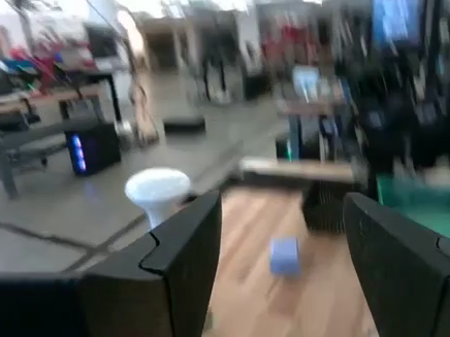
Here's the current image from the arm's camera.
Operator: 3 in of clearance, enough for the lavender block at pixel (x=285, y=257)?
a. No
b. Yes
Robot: b. Yes
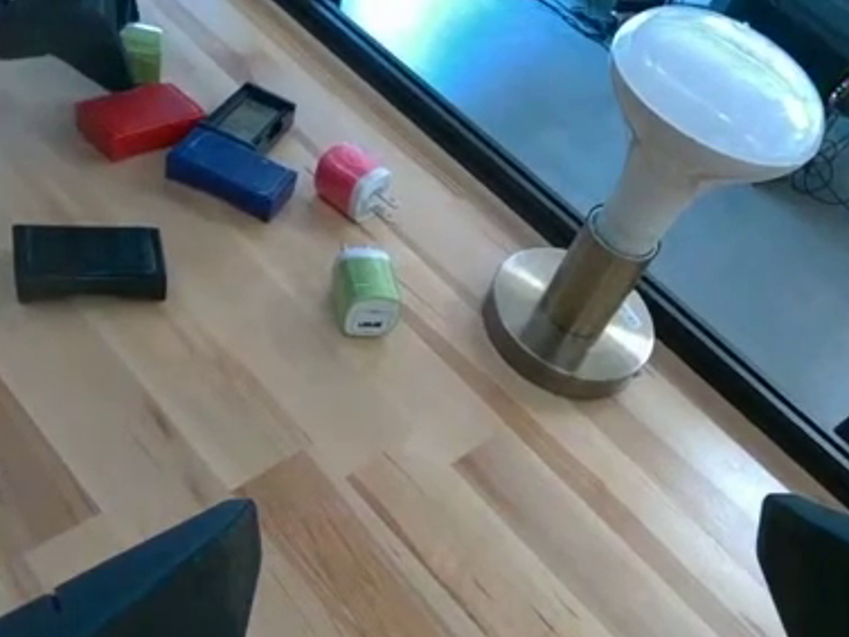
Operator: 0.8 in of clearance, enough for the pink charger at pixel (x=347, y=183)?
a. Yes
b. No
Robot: b. No
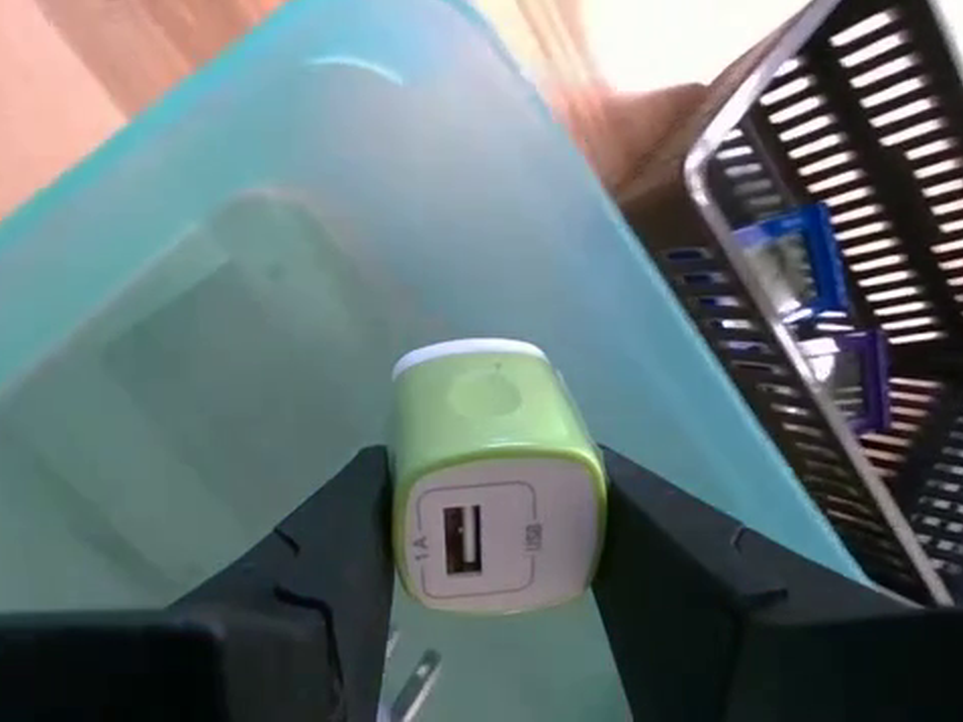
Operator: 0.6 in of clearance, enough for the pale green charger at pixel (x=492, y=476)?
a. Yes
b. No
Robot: b. No
